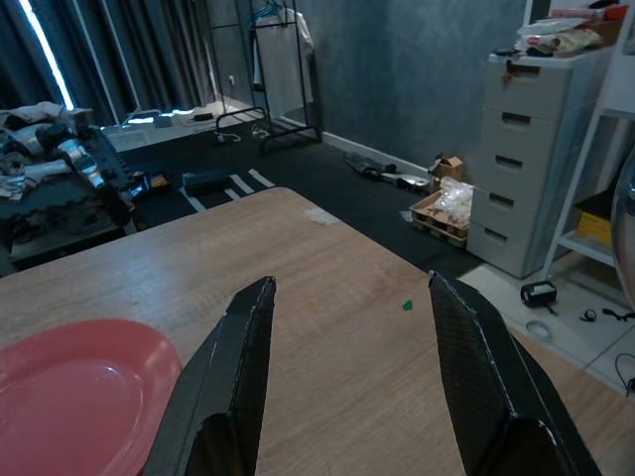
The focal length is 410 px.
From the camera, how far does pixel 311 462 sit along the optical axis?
0.258 metres

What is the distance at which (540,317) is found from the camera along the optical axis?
4.280ft

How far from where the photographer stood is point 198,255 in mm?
489

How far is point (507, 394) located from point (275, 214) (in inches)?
20.11

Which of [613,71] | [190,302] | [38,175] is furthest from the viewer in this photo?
[38,175]

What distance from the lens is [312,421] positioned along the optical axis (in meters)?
0.284

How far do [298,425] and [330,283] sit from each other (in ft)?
0.544

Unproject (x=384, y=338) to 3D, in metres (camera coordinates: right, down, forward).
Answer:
(0.053, 0.087, 0.348)

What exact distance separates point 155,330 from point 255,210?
261 mm

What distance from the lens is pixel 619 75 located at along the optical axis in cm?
112.5

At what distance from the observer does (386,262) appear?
44.5cm

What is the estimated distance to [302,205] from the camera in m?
0.580

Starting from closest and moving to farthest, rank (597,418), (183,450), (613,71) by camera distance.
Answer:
(183,450)
(597,418)
(613,71)

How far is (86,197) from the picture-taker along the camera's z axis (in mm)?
1364

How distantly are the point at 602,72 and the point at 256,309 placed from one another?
1.473 metres

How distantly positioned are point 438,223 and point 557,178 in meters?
0.485

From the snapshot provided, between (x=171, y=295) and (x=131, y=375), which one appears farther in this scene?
(x=171, y=295)

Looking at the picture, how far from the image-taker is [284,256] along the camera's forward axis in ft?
1.551

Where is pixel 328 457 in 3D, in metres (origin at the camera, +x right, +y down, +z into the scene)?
(0.004, 0.142, 0.260)

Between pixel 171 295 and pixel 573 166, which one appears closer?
pixel 171 295

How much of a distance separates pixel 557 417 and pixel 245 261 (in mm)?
425

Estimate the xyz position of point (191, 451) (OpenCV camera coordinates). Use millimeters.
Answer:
(-20, 33, 62)
